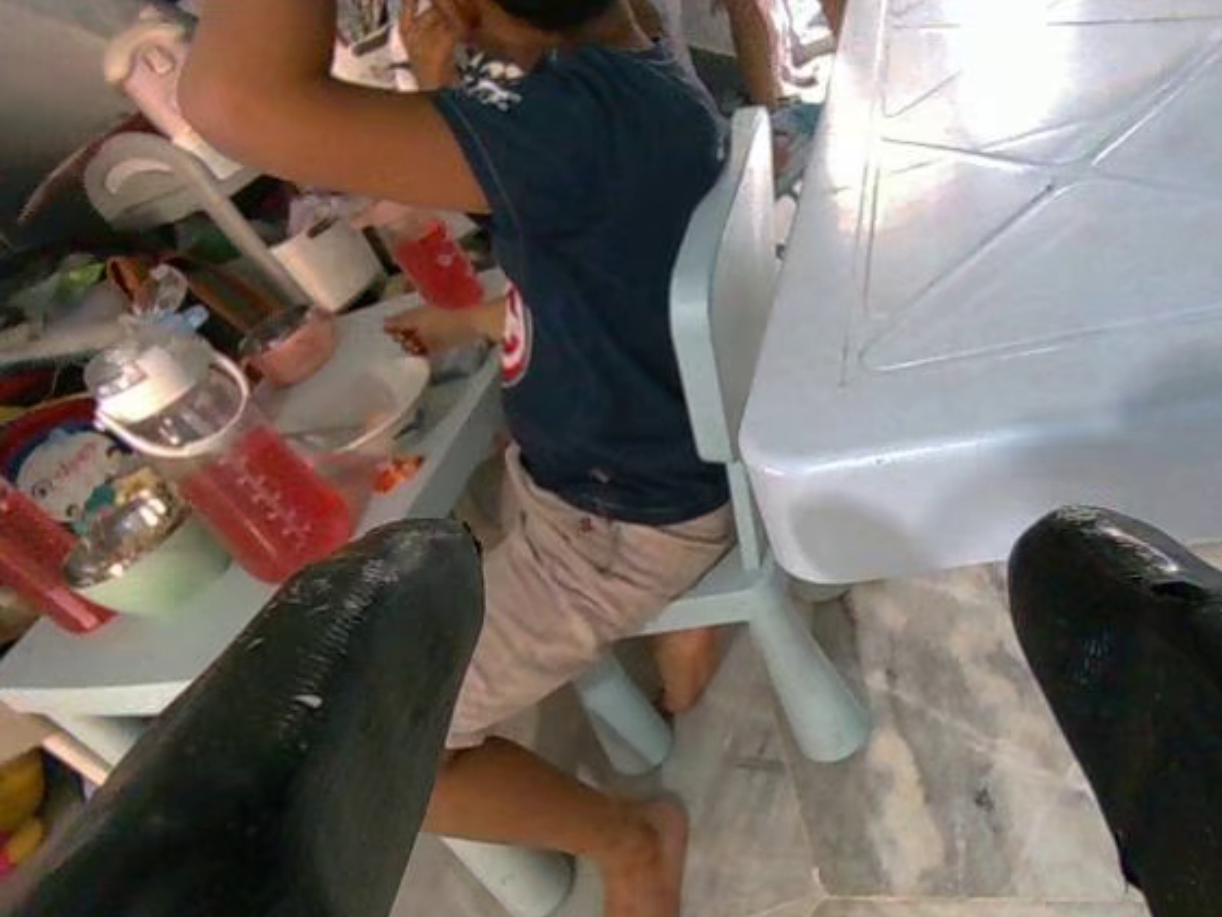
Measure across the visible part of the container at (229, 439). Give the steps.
Actual span ≈ 9.4 cm
Edge pixels: (179, 490), (259, 410)
Apparent span = √((259 - 179)² + (490 - 410)²) = 113 px
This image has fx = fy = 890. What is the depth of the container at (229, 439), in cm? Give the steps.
Distance from the camera = focal length × actual span / apparent span = 890 × 9.4 / 113 = 74.0 cm
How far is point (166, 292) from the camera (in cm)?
106.5
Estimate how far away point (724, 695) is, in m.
1.071
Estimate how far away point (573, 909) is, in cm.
94.0
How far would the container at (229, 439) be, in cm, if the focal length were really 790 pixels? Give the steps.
Distance from the camera = focal length × actual span / apparent span = 790 × 9.4 / 113 = 65.7 cm
